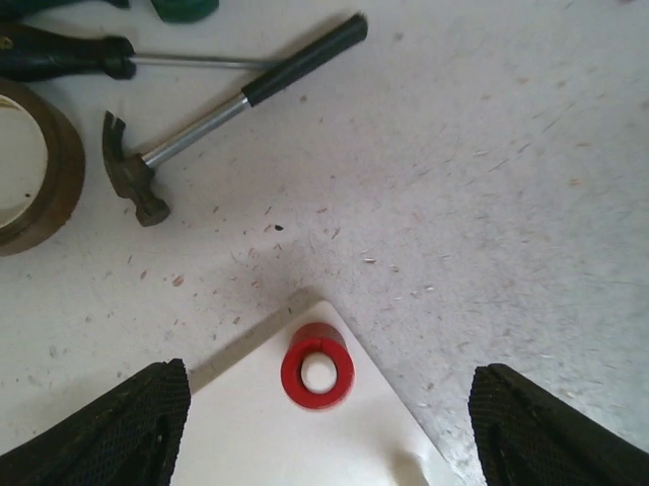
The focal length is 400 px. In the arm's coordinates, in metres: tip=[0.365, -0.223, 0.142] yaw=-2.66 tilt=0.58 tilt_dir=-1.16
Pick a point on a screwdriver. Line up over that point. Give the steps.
Screwdriver: pixel (34, 55)
Going straight down, the gripper lands at: (328, 354)
Offset right in the picture ≈ -0.156 m
Offset up in the picture ≈ 0.153 m
Picture right, in the arm's axes = (cos(yaw), sin(yaw)) = (cos(-2.66), sin(-2.66)) = (-0.886, -0.463)
Picture up, in the arm's axes = (-sin(yaw), cos(yaw)) = (0.463, -0.886)
Move = offset right * picture right + offset up * picture up = -0.156 * (-0.886, -0.463) + 0.153 * (0.463, -0.886) = (0.209, -0.063) m
Goal = tip + move = (0.365, -0.223) + (0.209, -0.063) = (0.574, -0.286) m
Distance to move = sqrt(0.209^2 + (-0.063)^2) = 0.218 m
Lined up to begin with (within 0.02 m)? 0.218 >= 0.02, so no
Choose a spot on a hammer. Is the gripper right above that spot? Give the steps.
Hammer: pixel (132, 172)
Going straight down, the gripper lands at: (328, 354)
Offset right in the picture ≈ -0.105 m
Offset up in the picture ≈ 0.090 m
Picture right, in the arm's axes = (cos(yaw), sin(yaw)) = (cos(-2.66), sin(-2.66)) = (-0.886, -0.463)
Picture up, in the arm's axes = (-sin(yaw), cos(yaw)) = (0.463, -0.886)
Move = offset right * picture right + offset up * picture up = -0.105 * (-0.886, -0.463) + 0.090 * (0.463, -0.886) = (0.135, -0.031) m
Goal = tip + move = (0.365, -0.223) + (0.135, -0.031) = (0.500, -0.254) m
Distance to move = sqrt(0.135^2 + (-0.031)^2) = 0.139 m
Lined up (within 0.02 m)? 0.139 >= 0.02, so no
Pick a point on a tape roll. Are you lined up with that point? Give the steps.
Tape roll: pixel (30, 220)
Going straight down, the gripper lands at: (328, 354)
Offset right in the picture ≈ -0.155 m
Offset up in the picture ≈ 0.063 m
Picture right, in the arm's axes = (cos(yaw), sin(yaw)) = (cos(-2.66), sin(-2.66)) = (-0.886, -0.463)
Picture up, in the arm's axes = (-sin(yaw), cos(yaw)) = (0.463, -0.886)
Move = offset right * picture right + offset up * picture up = -0.155 * (-0.886, -0.463) + 0.063 * (0.463, -0.886) = (0.166, 0.016) m
Goal = tip + move = (0.365, -0.223) + (0.166, 0.016) = (0.531, -0.207) m
Distance to move = sqrt(0.166^2 + 0.016^2) = 0.167 m
Lined up (within 0.02 m)? 0.167 >= 0.02, so no
